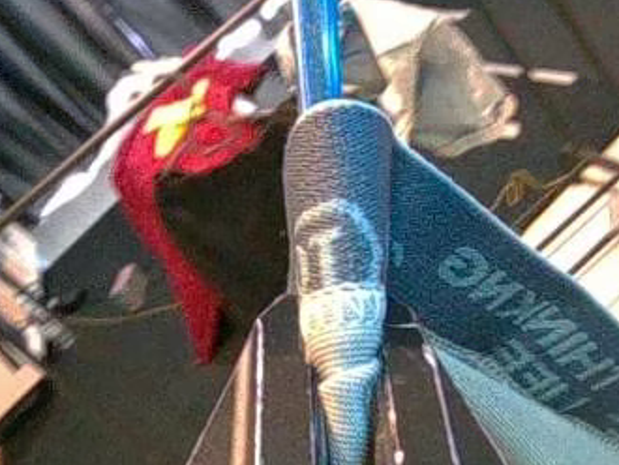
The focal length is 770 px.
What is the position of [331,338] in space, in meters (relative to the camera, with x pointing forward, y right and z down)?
(0.087, 0.002, 0.012)

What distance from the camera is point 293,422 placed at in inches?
3.08

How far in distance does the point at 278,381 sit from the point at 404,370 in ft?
0.045

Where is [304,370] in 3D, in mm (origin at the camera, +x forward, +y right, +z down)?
(84, -1, 15)

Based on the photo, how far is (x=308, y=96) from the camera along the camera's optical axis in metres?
0.112

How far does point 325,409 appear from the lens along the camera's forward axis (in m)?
0.083

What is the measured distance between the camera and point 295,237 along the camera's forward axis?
3.99 inches

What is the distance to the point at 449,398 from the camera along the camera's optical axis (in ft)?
0.270

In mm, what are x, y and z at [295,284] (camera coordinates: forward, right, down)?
(97, -2, 7)

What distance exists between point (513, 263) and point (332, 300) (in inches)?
1.48

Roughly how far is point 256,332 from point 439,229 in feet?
0.129

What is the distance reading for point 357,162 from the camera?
0.099 m

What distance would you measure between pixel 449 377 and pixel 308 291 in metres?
0.019

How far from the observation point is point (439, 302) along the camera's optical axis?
0.401ft

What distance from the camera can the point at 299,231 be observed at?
9.9 centimetres

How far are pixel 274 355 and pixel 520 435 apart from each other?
4.9 centimetres

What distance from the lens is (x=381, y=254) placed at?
95mm
